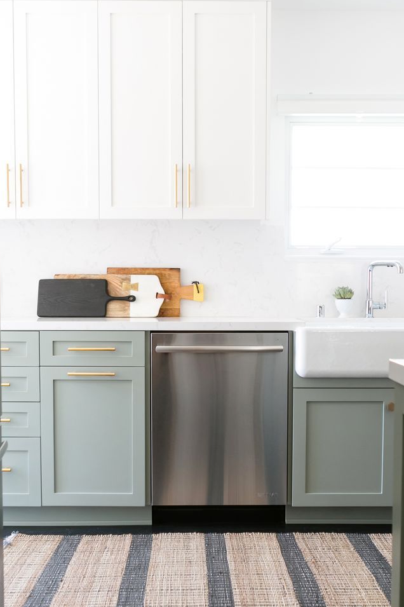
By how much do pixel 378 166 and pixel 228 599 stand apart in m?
2.39

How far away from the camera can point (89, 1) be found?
10.2 ft

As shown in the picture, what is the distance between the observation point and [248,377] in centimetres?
281

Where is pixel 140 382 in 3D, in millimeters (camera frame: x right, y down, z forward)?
(-271, 353, 2806)

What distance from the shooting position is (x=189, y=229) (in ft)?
11.1

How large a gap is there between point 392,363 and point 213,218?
1.97m

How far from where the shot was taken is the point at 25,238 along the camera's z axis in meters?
3.42

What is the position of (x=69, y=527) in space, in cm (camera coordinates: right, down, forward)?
(-60, 101, 284)

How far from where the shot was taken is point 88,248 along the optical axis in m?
3.41

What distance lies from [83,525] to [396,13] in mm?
3023

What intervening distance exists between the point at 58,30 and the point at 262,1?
0.98 metres

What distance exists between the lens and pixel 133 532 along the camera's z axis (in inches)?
109

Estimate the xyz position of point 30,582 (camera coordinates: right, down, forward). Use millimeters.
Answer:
(-615, 1003, 2258)

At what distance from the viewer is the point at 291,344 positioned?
2816 millimetres

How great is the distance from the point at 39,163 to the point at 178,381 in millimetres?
1274

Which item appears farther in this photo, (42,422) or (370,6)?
(370,6)

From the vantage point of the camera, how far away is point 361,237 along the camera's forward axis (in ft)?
11.4

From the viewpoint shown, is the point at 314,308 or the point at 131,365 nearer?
the point at 131,365

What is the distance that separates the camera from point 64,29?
3.11 m

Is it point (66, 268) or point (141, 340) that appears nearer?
point (141, 340)

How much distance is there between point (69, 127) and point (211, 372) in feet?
4.52
